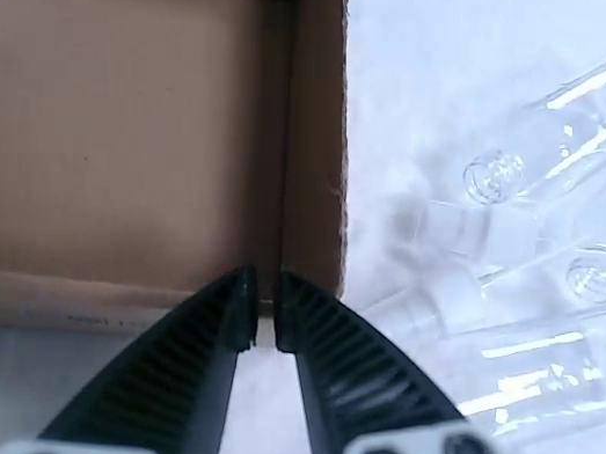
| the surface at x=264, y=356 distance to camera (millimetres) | 195 |
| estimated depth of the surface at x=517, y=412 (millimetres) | 202 |
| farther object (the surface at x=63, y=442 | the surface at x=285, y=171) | surface at x=285, y=171 |
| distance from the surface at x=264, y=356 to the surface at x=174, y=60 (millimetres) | 126 |
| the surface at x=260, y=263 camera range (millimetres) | 196 |
